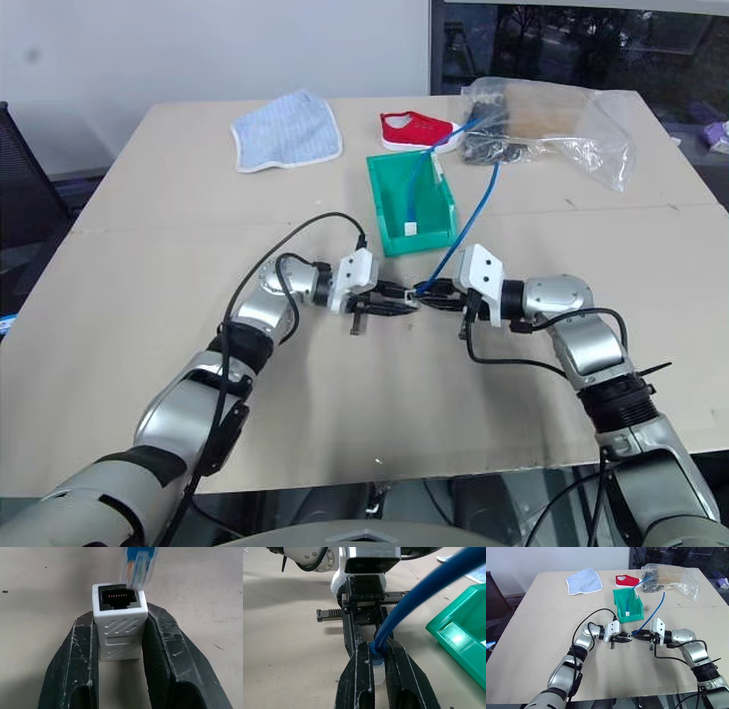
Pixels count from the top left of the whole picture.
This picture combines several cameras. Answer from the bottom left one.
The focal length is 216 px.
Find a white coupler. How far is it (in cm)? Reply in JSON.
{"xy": [119, 628], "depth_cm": 8.3}
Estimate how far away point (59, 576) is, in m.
0.13
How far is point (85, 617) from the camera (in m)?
0.08
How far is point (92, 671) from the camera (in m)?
0.06
